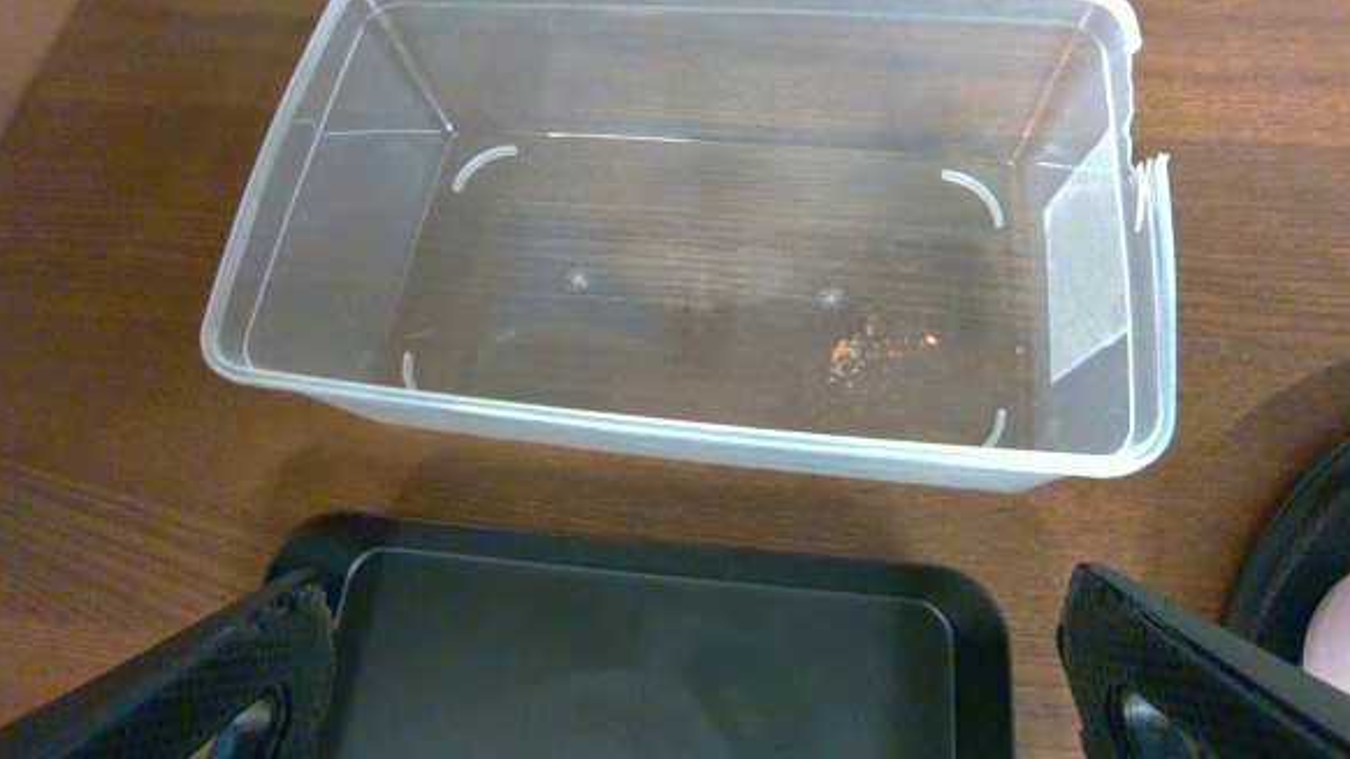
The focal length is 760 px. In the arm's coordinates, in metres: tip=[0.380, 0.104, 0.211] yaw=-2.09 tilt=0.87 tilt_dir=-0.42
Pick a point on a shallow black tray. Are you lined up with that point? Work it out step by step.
Shallow black tray: at (539, 644)
Spot straight below the gripper: (764, 647)
Error right in the picture ≈ -0.090 m
Error up in the picture ≈ 0.000 m
Picture right, in the arm's axes = (cos(yaw), sin(yaw)) = (cos(-2.09), sin(-2.09)) = (-0.496, -0.868)
Picture up, in the arm's axes = (-sin(yaw), cos(yaw)) = (0.868, -0.496)
Move = error right · picture right + error up · picture up = -0.090 · (-0.496, -0.868) + 0.000 · (0.868, -0.496) = (0.045, 0.078) m
Goal = tip + move = (0.380, 0.104) + (0.045, 0.078) = (0.425, 0.182) m
Length of the move = √(0.045² + 0.078²) = 0.090 m
Lined up (within 0.02 m)? 0.090 ≥ 0.02, so no
